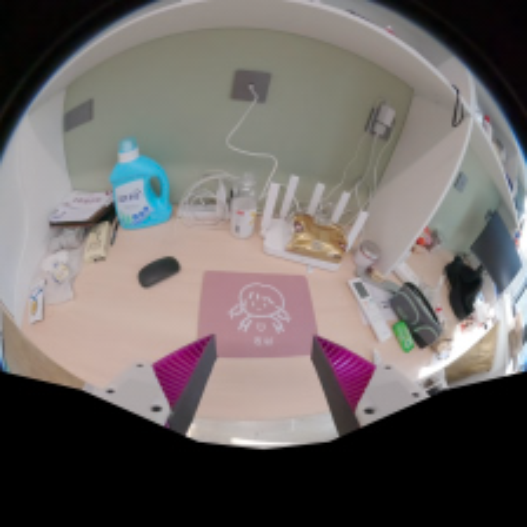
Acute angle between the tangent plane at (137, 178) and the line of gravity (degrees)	1
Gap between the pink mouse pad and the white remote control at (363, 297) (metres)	0.116
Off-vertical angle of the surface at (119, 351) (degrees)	90
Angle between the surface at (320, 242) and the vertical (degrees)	40
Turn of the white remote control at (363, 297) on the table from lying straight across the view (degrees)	72
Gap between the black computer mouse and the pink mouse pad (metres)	0.062
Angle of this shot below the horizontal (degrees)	49
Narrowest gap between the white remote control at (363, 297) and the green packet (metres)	0.028
